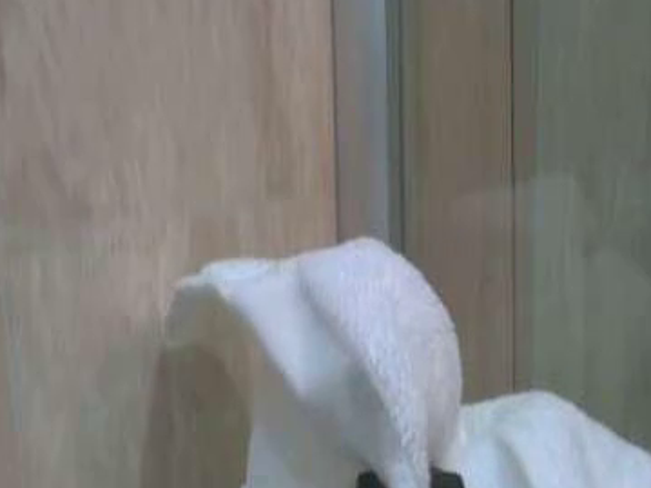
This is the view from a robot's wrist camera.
Input: does pixel x=345, y=26 sit closer to the lens than the towel at x=361, y=378 does
(yes/no)
Output: No.
Input: Can you tell me whether pixel x=396, y=9 or pixel x=296, y=320 is closer to the camera? Use a full sentence.
Output: In this photo, of pixel x=396, y=9 and pixel x=296, y=320, the one closer to the camera is pixel x=296, y=320.
Input: For this image, determine the depth of pixel x=189, y=17. Use a full sentence.
Output: From the look of it, pixel x=189, y=17 is 12.5 in from the camera.
Input: How much farther from the camera is pixel x=573, y=171 than pixel x=394, y=401? Use a full sentence.
Output: From the viewpoint, pixel x=573, y=171 is farther than pixel x=394, y=401 by approximately 8.2 in.
